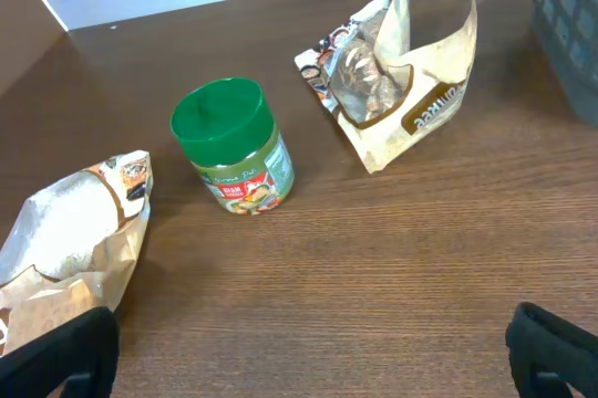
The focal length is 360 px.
**Question:** the green-lidded jar seen at [223, 126] how wide
Use centimetres.
**Answer:** ~6.0 centimeters

